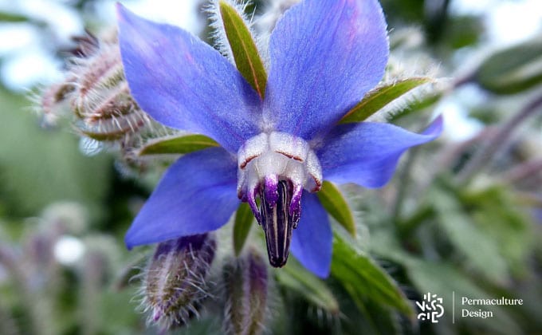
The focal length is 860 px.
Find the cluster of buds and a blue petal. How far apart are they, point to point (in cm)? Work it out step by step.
Cluster of buds: pixel (96, 92), depth ≈ 6.6 cm
Blue petal: pixel (186, 81), depth ≈ 6.0 cm
Difference in the image plane ≈ 0.8 cm
Depth difference = 6.6 − 6.0 = 0.6 cm
Total distance = √(difference in the image plane² + depth difference²) = √(0.8² + 0.6²) = 1.0 cm
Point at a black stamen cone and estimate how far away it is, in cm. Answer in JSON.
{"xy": [277, 224], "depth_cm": 6.0}
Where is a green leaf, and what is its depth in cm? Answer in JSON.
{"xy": [382, 98], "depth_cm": 6.4}
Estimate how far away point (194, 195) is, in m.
0.066
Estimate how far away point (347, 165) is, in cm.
6.4
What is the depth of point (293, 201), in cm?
6.0
